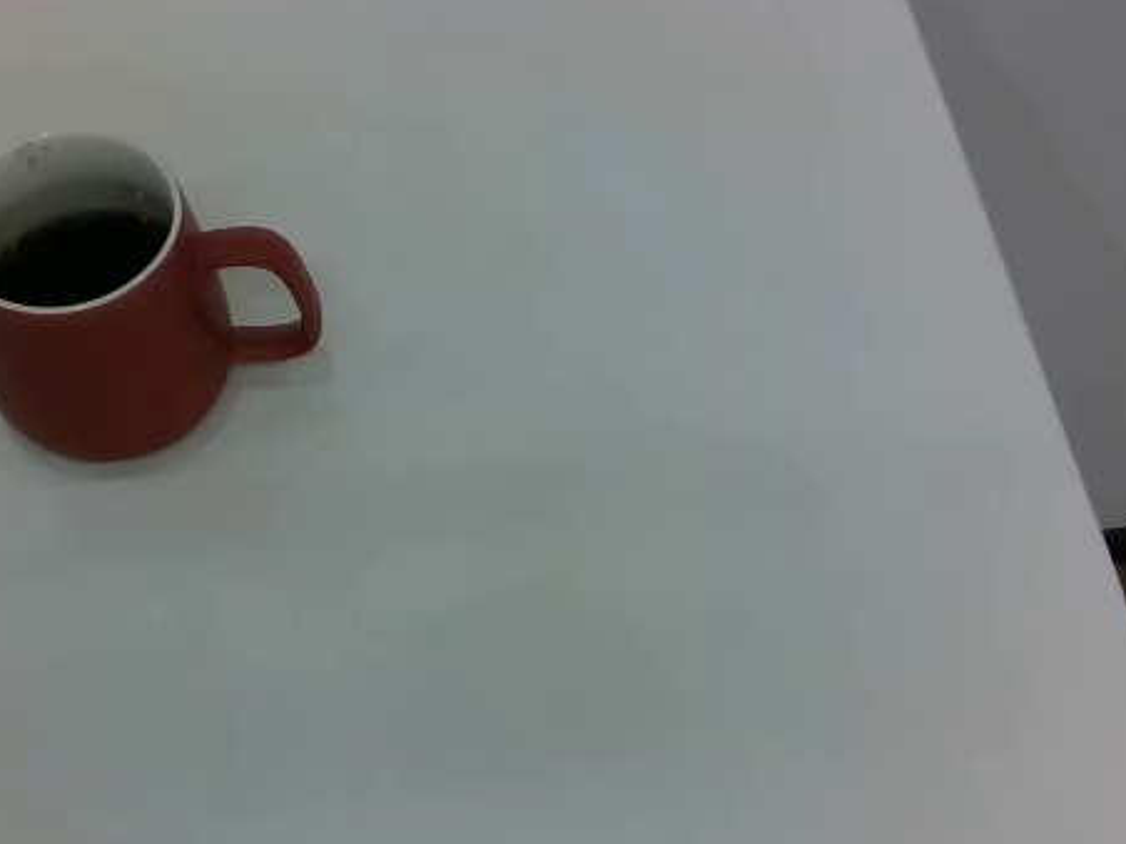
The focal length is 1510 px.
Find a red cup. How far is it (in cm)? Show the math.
Pixel: (103, 349)
Endpoints: (20, 146), (205, 415)
Span in pixels = sqrt((205 - 20)^2 + (415 - 146)^2) = 326 px
Physical span ≈ 11.1 cm
Distance from the camera = focal length * physical span / span in pixels = 1510 * 11.1 / 326 = 51.4 cm
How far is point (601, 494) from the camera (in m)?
0.545
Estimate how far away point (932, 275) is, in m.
0.588
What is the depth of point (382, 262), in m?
0.598
